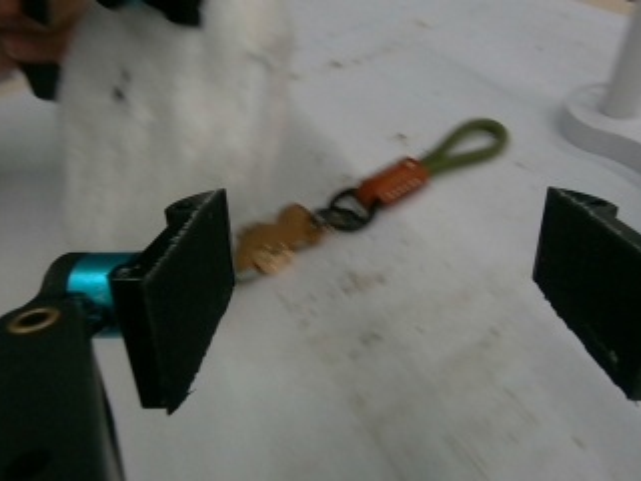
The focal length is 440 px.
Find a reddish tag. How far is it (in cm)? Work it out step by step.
Location: (401, 177)
Edges: (360, 200), (424, 167)
Span in pixels = sqrt((424 - 360)^2 + (200 - 167)^2) = 72 px
Real span: about 4.1 cm
Distance from the camera = focal length * real span / span in pixels = 440 * 4.1 / 72 = 25.1 cm
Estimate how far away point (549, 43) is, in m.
0.345
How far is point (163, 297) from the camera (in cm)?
7.3
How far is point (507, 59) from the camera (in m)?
0.334
